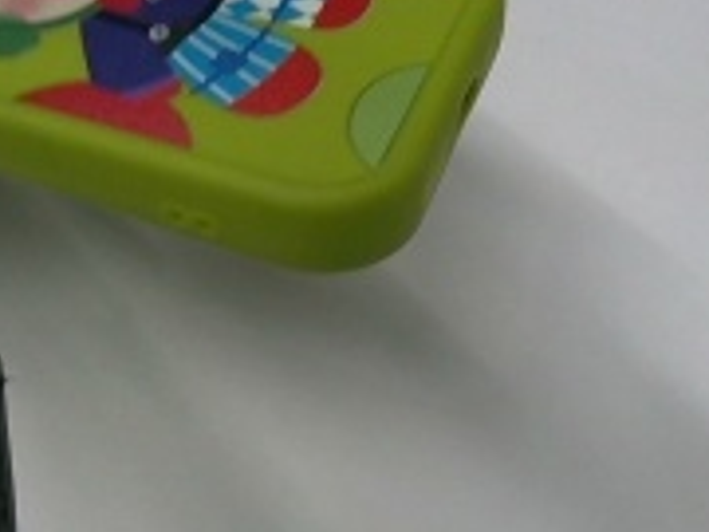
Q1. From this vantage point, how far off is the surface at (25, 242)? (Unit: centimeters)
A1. Close to 20.4 cm.

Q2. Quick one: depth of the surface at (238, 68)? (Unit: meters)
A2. Approximately 0.130 m.

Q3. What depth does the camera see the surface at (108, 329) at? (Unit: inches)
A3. 7.4 in or so.

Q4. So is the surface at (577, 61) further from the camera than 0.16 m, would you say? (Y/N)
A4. Y.

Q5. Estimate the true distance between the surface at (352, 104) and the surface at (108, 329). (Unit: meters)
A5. Roughly 0.090 m.

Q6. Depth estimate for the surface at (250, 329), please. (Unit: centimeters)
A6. Depth: 18.8 cm.

